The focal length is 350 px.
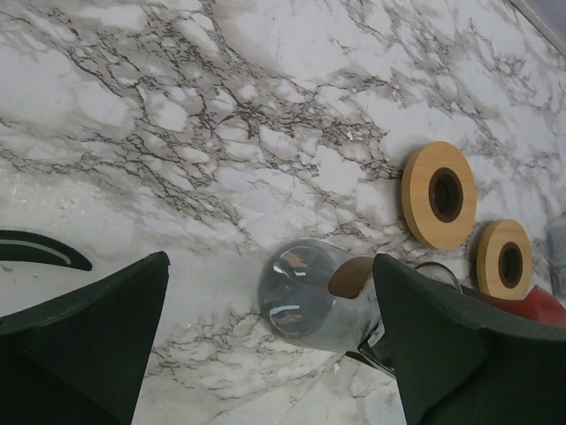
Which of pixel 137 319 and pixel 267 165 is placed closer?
pixel 137 319

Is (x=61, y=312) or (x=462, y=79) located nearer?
(x=61, y=312)

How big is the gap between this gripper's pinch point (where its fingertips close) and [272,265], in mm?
142

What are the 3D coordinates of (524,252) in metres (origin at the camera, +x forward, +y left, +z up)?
(0.470, -0.327, -0.049)

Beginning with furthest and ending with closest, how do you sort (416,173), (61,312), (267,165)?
(416,173) > (267,165) > (61,312)

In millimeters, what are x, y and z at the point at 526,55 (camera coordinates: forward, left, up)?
(546, -383, 257)

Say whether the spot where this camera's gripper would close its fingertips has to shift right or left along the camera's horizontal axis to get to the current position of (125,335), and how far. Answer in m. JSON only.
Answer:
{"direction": "left", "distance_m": 0.044}

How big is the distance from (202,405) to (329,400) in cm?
12.4

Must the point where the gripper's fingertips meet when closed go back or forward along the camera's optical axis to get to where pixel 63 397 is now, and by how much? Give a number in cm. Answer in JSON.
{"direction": "back", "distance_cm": 7.1}

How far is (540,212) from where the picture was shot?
556mm

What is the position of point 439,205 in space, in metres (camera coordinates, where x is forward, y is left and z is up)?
(0.390, -0.173, 0.012)

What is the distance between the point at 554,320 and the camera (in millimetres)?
284

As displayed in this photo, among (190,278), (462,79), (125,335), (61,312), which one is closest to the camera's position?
(61,312)

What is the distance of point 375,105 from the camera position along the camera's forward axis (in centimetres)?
36.3

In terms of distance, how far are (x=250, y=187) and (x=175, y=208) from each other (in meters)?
0.063

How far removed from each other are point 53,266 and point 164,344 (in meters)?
0.090

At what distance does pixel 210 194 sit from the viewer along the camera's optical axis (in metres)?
0.266

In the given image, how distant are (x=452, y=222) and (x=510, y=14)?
0.379m

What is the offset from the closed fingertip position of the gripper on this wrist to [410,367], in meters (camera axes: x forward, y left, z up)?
(-0.043, -0.045, -0.028)

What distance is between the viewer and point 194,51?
0.263 m

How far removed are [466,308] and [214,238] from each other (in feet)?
0.681

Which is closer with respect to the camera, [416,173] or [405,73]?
[416,173]

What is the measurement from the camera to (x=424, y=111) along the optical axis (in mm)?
407

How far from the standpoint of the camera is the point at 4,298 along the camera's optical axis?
0.200 metres

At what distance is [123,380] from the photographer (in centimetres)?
10.7

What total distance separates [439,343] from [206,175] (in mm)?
215

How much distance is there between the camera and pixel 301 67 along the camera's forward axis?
0.314 m
